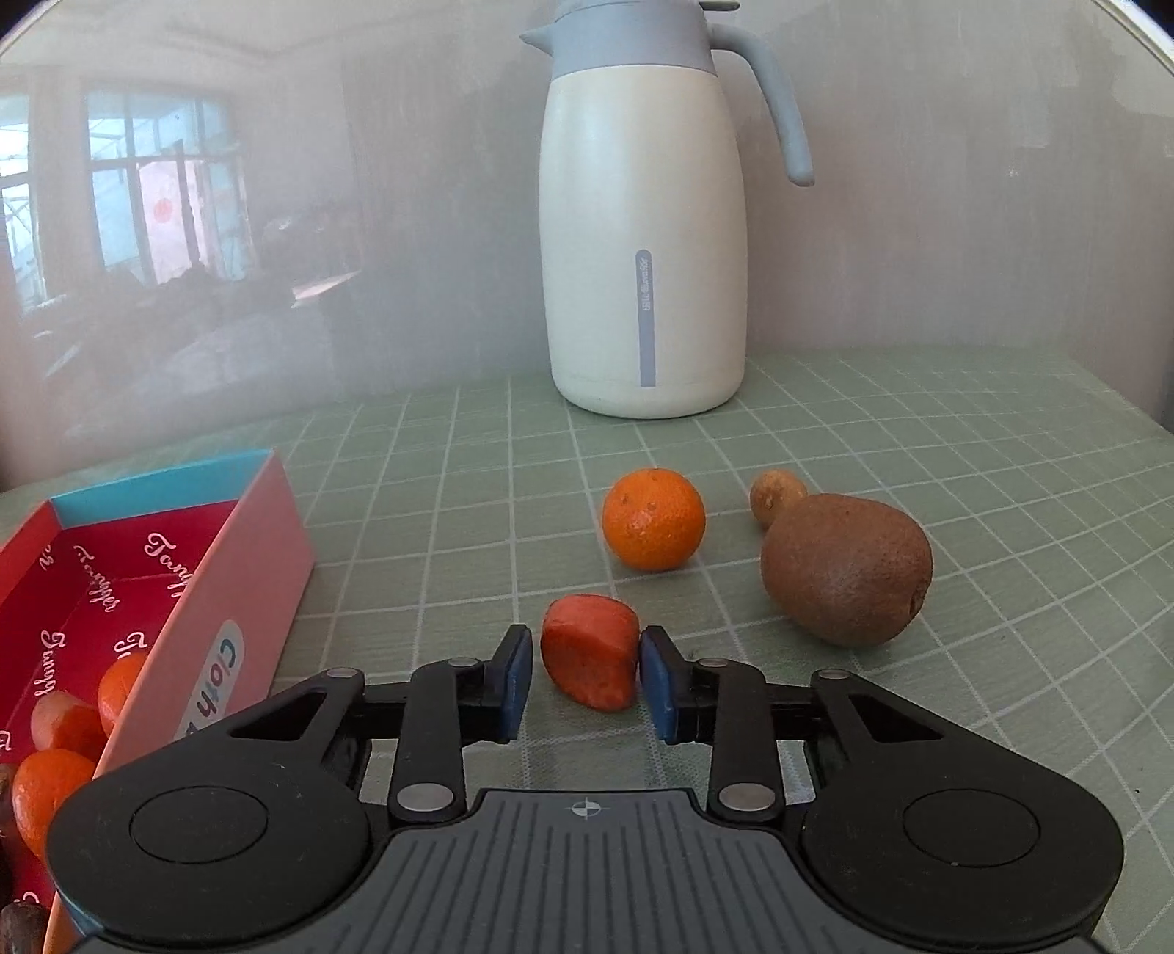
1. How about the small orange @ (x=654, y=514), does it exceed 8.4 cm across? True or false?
false
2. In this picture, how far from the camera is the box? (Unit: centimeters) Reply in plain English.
I'd estimate 20.6 cm.
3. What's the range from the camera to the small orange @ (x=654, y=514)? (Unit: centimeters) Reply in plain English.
Approximately 18.8 cm.
